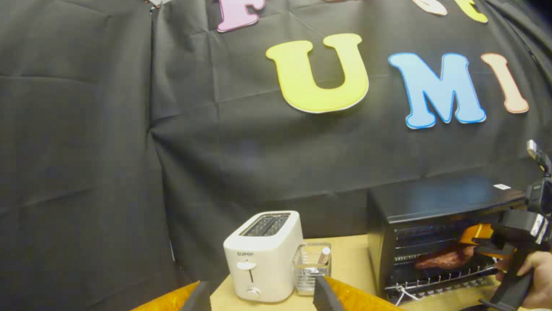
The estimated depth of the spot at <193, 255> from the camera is 86.3 centimeters.
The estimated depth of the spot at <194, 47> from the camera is 87.5 centimeters.
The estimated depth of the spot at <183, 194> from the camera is 85.1 centimeters.
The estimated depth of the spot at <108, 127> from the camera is 62.4 centimeters.
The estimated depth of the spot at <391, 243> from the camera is 36.1 centimeters.
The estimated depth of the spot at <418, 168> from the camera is 70.6 centimeters.
